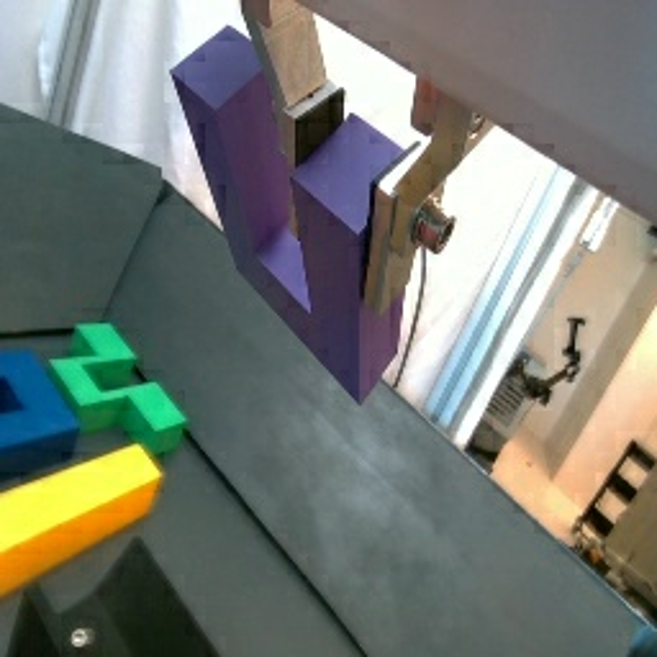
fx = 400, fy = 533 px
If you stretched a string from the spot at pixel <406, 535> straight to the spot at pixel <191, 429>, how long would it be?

I'd say 0.272 m.

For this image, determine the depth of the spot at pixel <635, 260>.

Estimated at 2.611 m.

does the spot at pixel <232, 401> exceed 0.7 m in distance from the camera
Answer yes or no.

No

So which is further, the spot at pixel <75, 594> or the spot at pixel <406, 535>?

Probably the spot at pixel <406, 535>.

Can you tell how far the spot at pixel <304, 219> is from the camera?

Estimated at 0.137 m.

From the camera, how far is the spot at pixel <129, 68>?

Close to 0.764 m.

